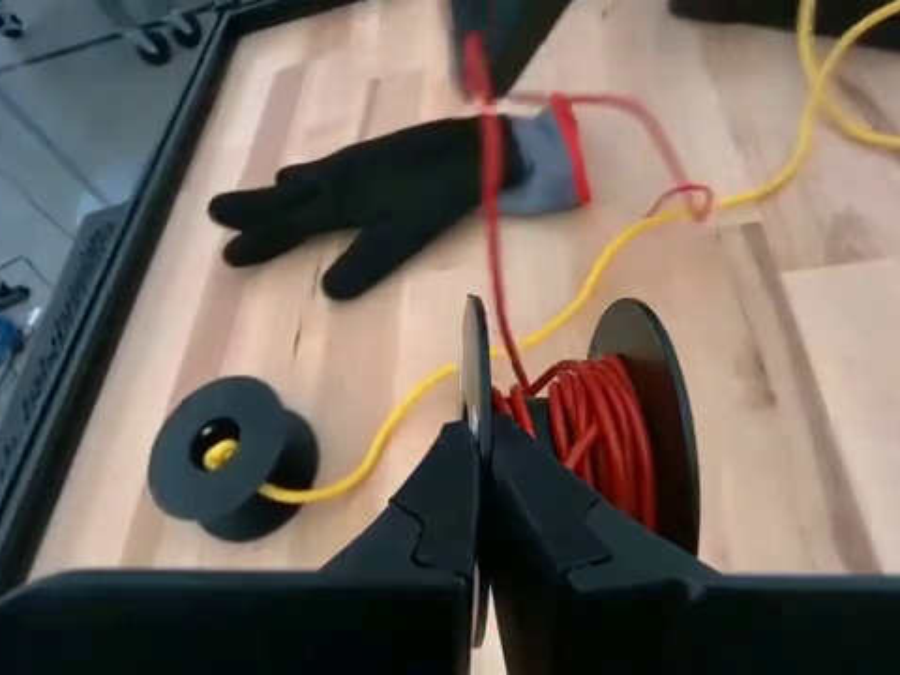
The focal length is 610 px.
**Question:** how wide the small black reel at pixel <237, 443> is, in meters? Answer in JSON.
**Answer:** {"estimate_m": 0.072}

